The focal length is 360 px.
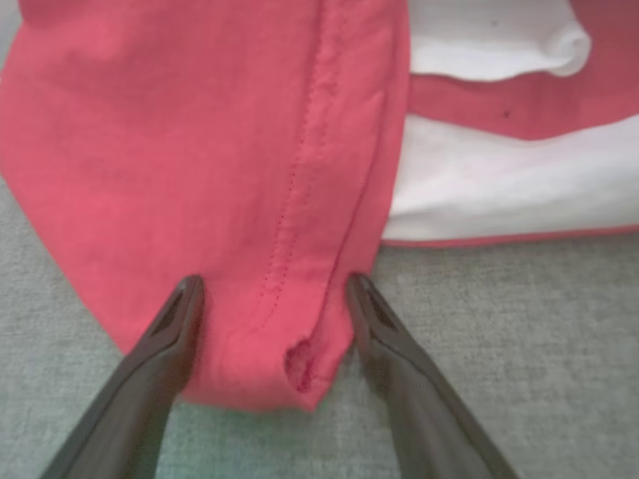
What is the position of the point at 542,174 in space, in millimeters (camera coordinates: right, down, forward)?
(48, -14, 84)

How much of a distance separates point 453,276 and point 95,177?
10.7 cm

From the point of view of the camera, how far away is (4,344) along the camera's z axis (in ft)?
0.328

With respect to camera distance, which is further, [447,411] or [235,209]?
[235,209]

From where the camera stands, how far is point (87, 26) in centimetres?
9.9

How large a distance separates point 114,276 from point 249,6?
0.270ft

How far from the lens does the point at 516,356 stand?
8.9 cm

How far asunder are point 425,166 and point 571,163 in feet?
0.100

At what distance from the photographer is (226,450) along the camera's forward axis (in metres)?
0.084

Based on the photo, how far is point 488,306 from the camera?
93 millimetres

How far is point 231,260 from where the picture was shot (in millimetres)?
96

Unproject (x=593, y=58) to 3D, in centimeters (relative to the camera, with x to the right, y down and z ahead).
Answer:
(6.7, -4.4, 9.5)

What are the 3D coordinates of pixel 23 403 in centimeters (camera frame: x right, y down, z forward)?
(-8.7, 4.9, 9.2)

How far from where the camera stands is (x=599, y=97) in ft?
0.310

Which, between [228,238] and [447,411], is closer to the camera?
[447,411]

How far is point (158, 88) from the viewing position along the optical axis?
9.8cm

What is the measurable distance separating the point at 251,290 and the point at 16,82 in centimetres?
10.4

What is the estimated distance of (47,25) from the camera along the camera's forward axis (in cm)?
10.5

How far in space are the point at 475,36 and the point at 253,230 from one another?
2.90 inches

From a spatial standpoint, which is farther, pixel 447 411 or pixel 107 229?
pixel 107 229
